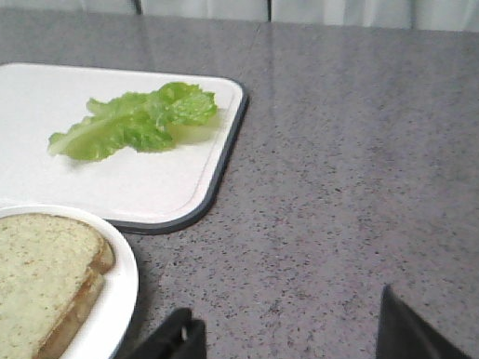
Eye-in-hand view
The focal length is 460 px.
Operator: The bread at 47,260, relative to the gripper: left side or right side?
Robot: left
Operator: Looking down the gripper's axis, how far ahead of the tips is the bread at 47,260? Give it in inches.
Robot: 6.9
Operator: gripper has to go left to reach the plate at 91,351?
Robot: Yes
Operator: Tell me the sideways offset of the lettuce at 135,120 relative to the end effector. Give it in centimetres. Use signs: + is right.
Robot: -14.1
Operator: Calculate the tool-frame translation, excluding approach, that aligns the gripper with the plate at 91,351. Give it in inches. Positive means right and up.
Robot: (-4.6, -4.1)
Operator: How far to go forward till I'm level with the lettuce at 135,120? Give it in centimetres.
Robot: 33.6
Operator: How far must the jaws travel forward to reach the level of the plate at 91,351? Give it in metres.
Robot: 0.132
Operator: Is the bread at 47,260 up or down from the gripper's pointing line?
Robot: down
